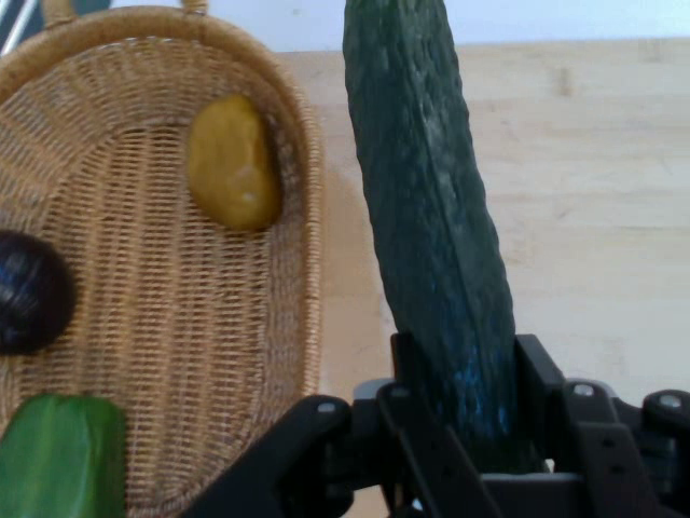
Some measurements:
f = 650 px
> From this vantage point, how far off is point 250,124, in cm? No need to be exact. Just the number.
41
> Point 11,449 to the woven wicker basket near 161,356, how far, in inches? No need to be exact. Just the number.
4
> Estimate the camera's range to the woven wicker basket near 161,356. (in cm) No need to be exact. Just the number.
43
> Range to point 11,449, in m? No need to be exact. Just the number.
0.36
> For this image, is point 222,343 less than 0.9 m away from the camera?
Yes.
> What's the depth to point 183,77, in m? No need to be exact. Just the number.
0.46
